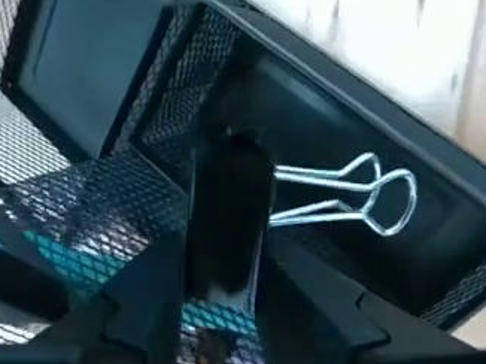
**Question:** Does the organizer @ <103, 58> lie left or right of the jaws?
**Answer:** left

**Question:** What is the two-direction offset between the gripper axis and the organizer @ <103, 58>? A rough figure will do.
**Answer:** 4 centimetres to the left, 3 centimetres up

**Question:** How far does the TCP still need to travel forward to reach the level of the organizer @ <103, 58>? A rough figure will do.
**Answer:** 12 centimetres

